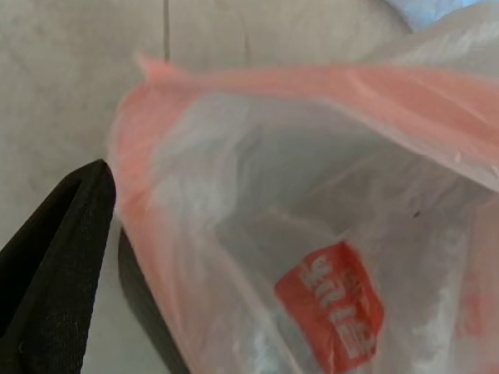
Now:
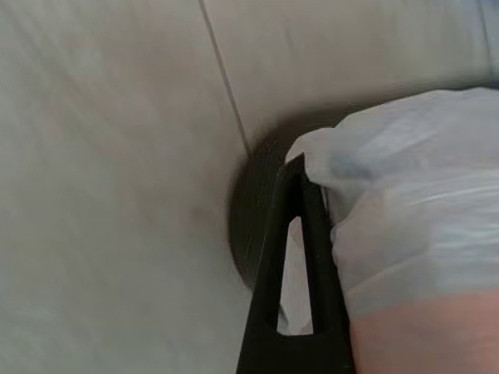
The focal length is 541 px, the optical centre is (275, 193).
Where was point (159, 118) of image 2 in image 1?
[82, 90]
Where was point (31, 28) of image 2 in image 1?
out of view
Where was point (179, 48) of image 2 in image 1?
[126, 23]
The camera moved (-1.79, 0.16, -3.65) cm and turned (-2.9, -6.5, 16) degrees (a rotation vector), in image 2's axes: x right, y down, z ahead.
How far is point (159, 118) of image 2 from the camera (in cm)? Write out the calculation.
Match in image 1: (82, 90)
Lens distortion: small
With the camera's turn undone = (82, 90) rotated by (2.9, 6.5, -16) degrees = (123, 113)
Shift in x = 123 − 159 = -36 px
Pixels from centre = 123 − 275 = -152 px
Depth = (focal length × move right − pixels from centre × move ahead) ÷ shift = (541 × (-1.79) − (-152) × (-3.65)) ÷ (-36) = (-968.39 − 554.8) ÷ (-36) = -1523.19 ÷ (-36) = 42.3 cm
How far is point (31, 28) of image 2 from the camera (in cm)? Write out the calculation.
Match in image 1: out of view, so can't triangulate
Depth ≈ 36.3 cm
